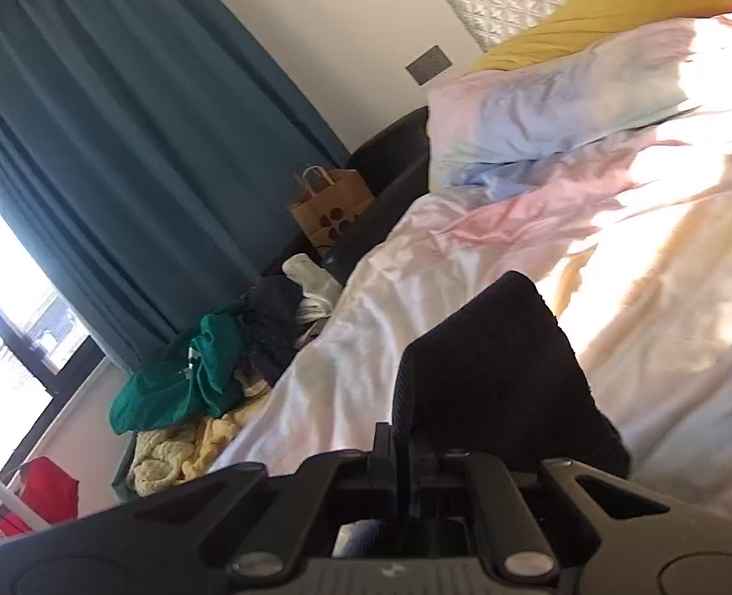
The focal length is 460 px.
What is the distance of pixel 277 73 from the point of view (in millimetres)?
1791

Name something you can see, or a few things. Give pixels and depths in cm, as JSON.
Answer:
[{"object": "pastel duvet", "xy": [730, 283], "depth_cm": 27.0}]

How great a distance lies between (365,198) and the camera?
1.60 metres

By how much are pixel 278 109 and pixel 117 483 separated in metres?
1.55

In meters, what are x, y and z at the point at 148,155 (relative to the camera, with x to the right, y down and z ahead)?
(-0.810, -0.531, 1.529)

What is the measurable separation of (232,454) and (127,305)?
3.738 feet

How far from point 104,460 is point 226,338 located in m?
0.77

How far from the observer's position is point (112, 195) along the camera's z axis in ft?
4.80

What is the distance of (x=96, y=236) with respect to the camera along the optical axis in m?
1.43

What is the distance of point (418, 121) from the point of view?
1481 millimetres

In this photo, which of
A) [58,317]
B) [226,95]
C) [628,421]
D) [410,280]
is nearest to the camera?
[628,421]

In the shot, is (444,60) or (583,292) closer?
(583,292)

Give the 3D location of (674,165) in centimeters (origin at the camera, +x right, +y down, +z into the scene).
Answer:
(33.8, -15.3, 41.7)

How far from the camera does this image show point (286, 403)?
590 millimetres

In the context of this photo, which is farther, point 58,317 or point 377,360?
point 58,317

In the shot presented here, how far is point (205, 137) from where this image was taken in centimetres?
166.2

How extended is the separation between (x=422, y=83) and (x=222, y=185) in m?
0.83

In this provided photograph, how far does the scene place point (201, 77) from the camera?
5.416ft
